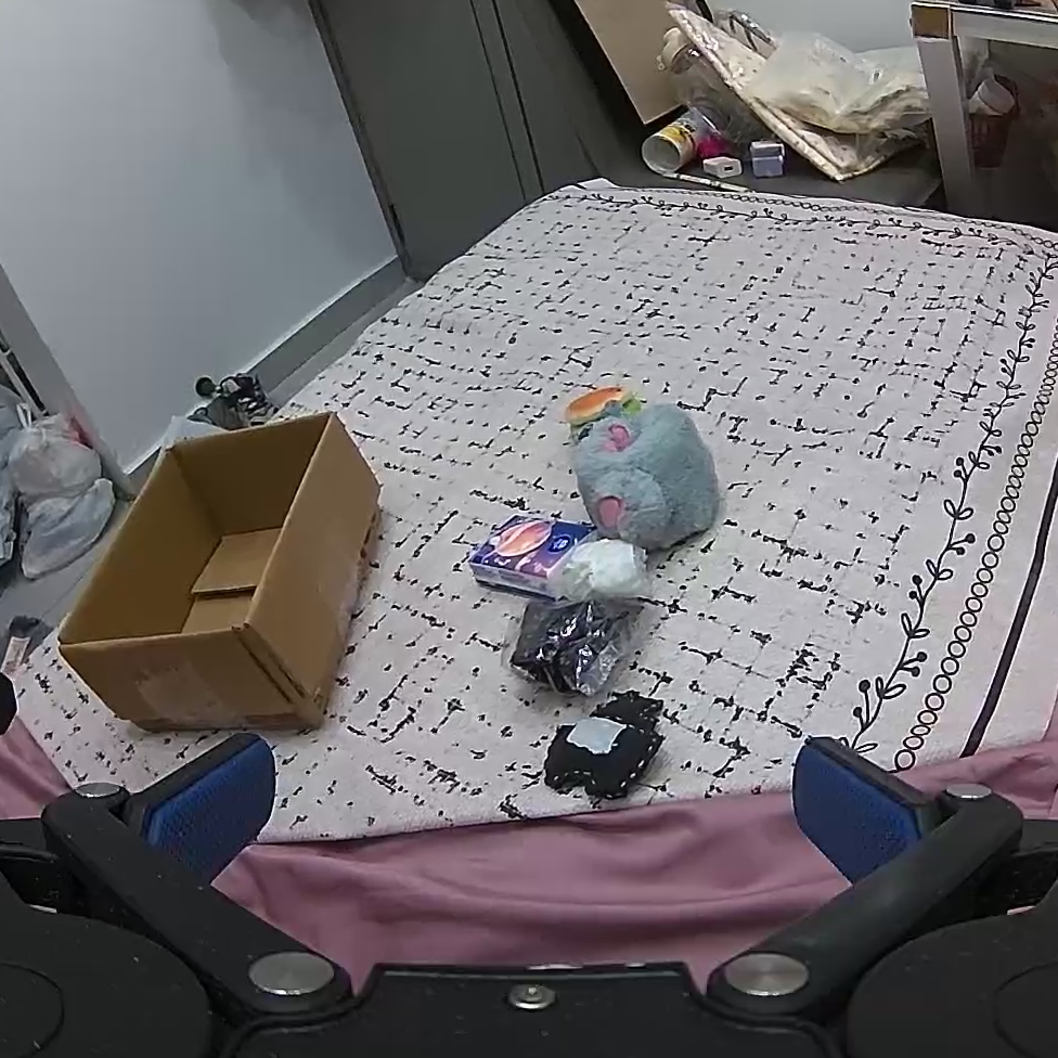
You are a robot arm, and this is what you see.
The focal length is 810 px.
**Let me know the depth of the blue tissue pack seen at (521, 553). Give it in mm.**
It's 475 mm away.

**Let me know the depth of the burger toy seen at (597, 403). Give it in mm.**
It's 542 mm away.

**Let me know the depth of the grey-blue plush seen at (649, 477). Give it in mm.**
It's 437 mm away.

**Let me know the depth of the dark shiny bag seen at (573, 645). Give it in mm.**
It's 401 mm away.

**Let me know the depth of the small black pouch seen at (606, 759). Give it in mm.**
It's 358 mm away.

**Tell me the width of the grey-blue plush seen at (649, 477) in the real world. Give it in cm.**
8.0 cm

